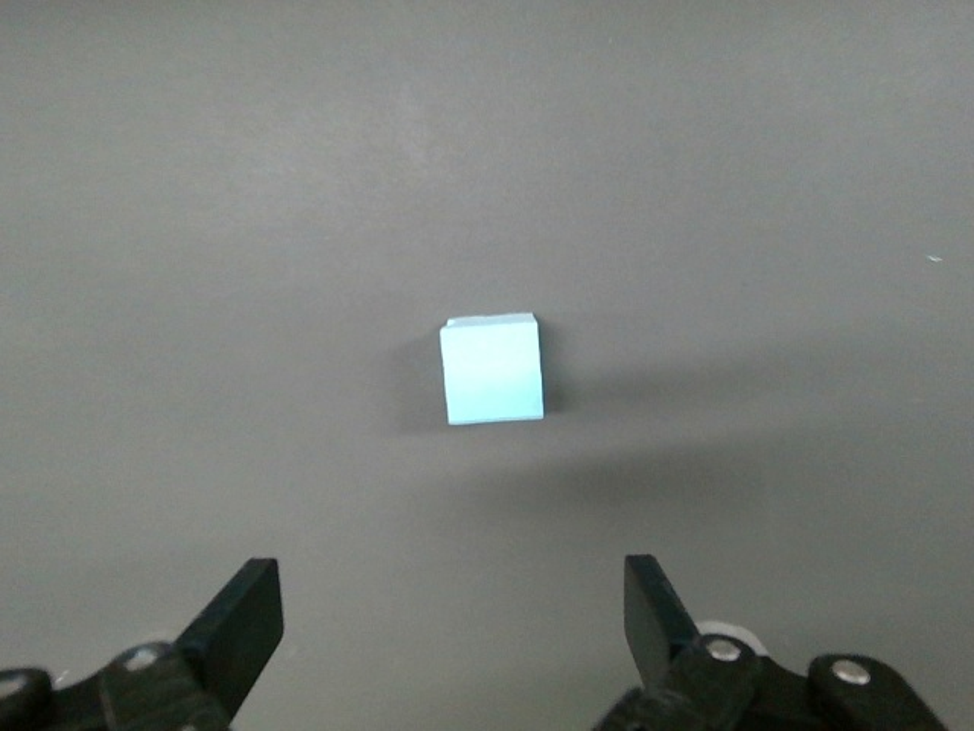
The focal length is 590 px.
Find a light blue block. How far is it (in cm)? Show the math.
Position in the image: (492, 354)
Edges: (445, 372), (539, 365)
Apparent size = √((539 − 445)² + (372 − 365)²) = 94 px
Actual size ≈ 5.7 cm
Distance from the camera = focal length × actual size / apparent size = 590 × 5.7 / 94 = 35.8 cm
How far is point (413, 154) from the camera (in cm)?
39.3
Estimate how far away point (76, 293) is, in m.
0.411
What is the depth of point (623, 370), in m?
0.419
